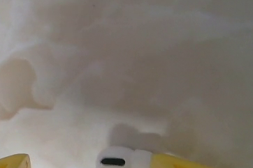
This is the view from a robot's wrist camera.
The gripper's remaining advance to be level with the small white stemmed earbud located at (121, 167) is 0.9 cm.
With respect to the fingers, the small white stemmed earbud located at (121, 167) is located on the right.
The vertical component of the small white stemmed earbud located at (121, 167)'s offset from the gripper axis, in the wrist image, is 1.0 cm down.
